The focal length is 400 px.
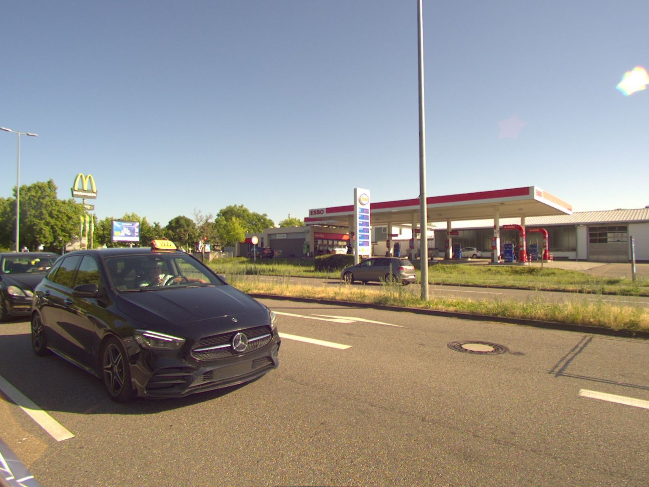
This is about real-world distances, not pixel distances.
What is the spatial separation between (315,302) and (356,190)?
2119 cm

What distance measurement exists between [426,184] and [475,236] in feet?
166

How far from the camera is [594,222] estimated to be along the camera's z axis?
48111mm

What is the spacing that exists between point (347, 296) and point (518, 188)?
2616 centimetres

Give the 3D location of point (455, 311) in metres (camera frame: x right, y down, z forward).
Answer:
(2.82, 1.43, 8.81)

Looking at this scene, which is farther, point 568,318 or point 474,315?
point 474,315

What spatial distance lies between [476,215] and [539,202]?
409 inches

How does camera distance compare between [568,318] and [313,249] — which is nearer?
[568,318]

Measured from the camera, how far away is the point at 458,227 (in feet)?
199

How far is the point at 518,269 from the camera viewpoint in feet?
94.4

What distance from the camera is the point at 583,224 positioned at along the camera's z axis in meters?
48.8

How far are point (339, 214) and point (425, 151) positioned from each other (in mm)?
33270

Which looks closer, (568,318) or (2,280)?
(568,318)

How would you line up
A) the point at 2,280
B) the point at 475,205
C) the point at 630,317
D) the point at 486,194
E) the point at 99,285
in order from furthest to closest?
1. the point at 475,205
2. the point at 486,194
3. the point at 2,280
4. the point at 630,317
5. the point at 99,285

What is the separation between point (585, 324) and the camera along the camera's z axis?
7.22 metres

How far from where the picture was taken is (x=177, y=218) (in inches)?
2848

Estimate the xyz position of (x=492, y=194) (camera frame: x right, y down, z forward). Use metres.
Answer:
(13.55, -3.86, 33.15)

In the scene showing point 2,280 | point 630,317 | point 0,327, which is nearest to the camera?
point 630,317

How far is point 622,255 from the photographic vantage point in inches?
1851

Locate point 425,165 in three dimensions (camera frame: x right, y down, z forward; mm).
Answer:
(2482, -1856, 10002)

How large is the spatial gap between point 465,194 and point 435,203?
2.76m

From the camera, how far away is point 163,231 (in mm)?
69499

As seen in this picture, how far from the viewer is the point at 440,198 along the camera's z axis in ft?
118
